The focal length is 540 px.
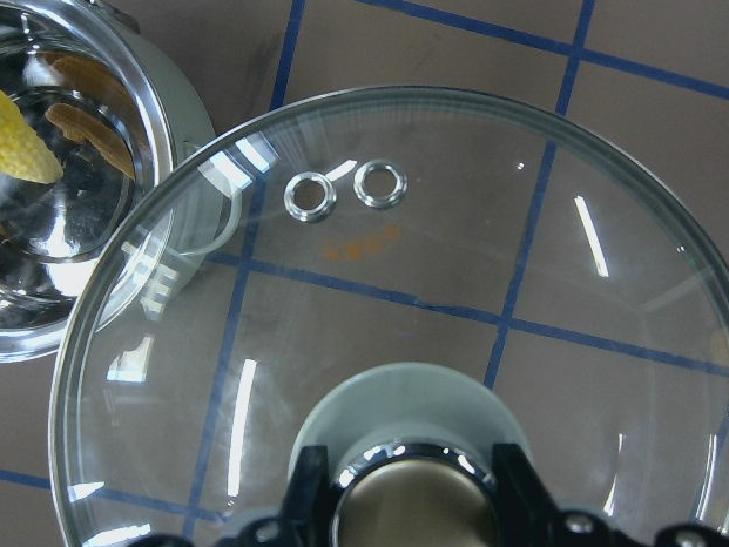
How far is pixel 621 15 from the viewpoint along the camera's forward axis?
45.0cm

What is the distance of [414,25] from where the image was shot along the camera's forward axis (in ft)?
1.468

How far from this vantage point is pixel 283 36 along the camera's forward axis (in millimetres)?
447

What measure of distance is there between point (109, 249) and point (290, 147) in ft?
0.238

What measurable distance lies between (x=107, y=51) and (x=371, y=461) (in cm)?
30.3

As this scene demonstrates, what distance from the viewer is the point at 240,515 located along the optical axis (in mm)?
249

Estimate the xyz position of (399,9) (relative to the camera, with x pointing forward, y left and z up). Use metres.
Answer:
(0.446, -0.029, 0.218)

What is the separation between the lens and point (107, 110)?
410 mm

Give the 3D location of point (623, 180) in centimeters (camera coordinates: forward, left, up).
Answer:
(18.7, -9.0, 3.2)

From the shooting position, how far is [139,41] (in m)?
0.345

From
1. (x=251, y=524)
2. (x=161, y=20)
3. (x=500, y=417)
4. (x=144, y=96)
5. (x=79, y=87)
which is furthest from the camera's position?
(x=161, y=20)

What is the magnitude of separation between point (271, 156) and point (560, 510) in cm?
14.2

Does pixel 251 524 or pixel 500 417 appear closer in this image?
pixel 251 524

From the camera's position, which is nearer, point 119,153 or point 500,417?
point 500,417

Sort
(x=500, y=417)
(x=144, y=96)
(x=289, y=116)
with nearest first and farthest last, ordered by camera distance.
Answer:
(x=500, y=417) < (x=289, y=116) < (x=144, y=96)

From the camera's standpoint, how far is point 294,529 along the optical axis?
112 mm

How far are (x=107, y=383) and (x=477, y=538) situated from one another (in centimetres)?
14.5

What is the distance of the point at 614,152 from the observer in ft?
0.596

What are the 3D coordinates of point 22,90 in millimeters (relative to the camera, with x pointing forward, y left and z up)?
(404, 254, 136)

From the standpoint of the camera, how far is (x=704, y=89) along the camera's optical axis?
0.458 meters

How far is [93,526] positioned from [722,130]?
0.534m

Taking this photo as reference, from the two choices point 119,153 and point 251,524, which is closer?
point 251,524

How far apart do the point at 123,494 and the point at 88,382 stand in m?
0.048
